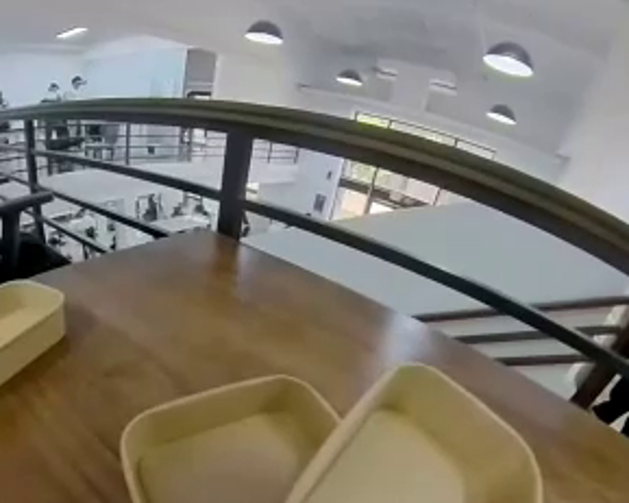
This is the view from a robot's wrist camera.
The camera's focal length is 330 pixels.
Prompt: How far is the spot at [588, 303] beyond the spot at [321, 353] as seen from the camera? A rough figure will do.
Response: 133 centimetres

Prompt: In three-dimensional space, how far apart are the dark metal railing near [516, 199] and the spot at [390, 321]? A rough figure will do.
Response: 32 centimetres

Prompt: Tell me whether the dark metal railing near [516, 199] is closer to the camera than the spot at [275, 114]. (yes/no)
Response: yes

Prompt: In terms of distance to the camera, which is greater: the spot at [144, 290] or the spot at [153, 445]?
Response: the spot at [144, 290]

